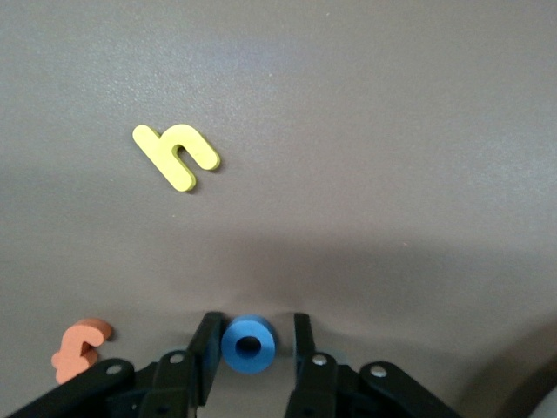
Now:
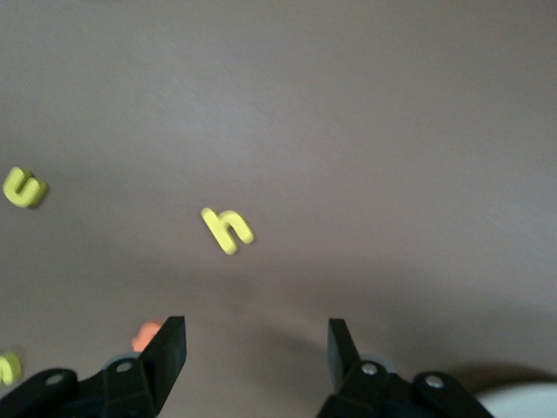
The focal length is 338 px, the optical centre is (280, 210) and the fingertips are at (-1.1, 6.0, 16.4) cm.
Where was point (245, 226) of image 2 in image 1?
[206, 145]
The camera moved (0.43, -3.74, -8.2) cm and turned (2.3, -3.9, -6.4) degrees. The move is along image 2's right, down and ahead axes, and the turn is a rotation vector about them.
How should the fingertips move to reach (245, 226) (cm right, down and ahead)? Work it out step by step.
Same point in image 1: (206, 145)
Lens distortion: small
With the camera's turn undone = (206, 145) rotated by (-2.3, 3.9, 6.4) degrees = (237, 153)
Shift in y = 153 - 226 = -73 px
Pixels from centre = 153 - 210 = -57 px
Depth = (focal length * move down - pixels from centre * move ahead) / shift = (338 * (-3.74) - (-57) * (-8.2)) / (-73) = (-1264.12 - 467.4) / (-73) = -1731.52 / (-73) = 23.7 cm
Right of the camera = (x - centre x) * depth / focal length = (245 - 280) * 23.7 / 338 = -2.5 cm
Down from the camera = (y - centre y) * depth / focal length = (226 - 210) * 23.7 / 338 = 1.1 cm
From the fingertips = (right, down, depth) - fingertips = (-2.5, 1.1, 23.7) - (-1.1, 6.0, 16.4) = (-1.4, -4.9, 7.3) cm
Would the fingertips close on that exact spot? no
